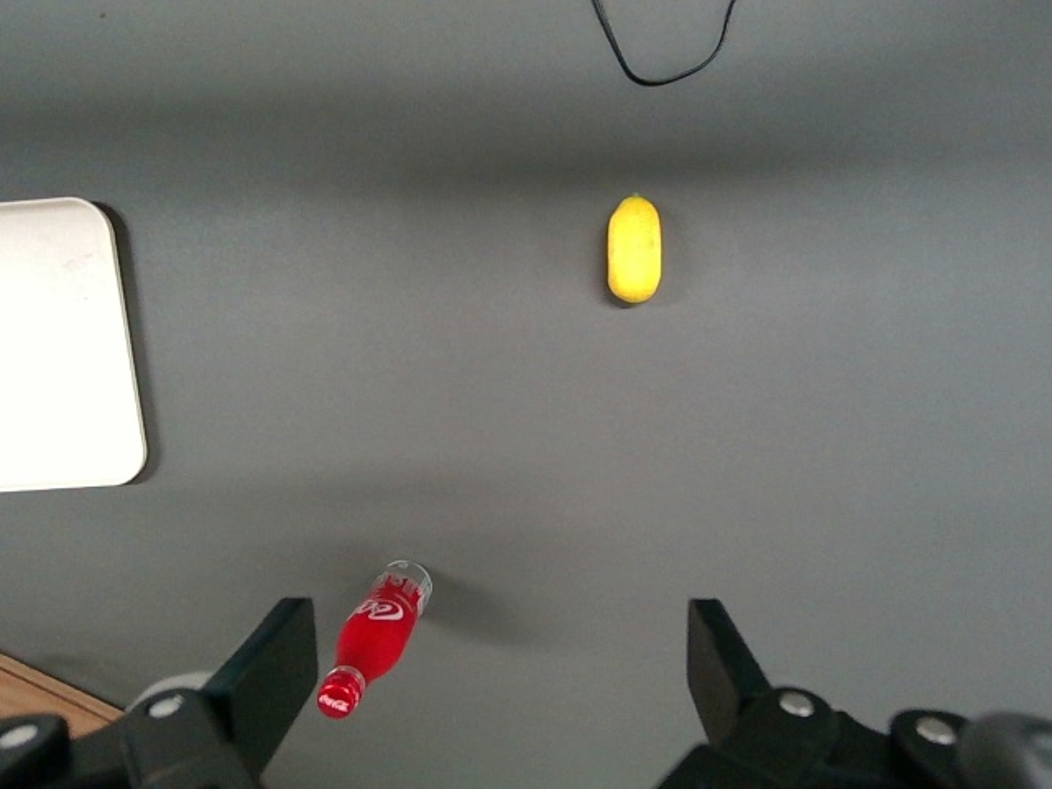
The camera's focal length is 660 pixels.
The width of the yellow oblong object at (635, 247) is 4 centimetres.
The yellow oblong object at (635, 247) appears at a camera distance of 50 centimetres.
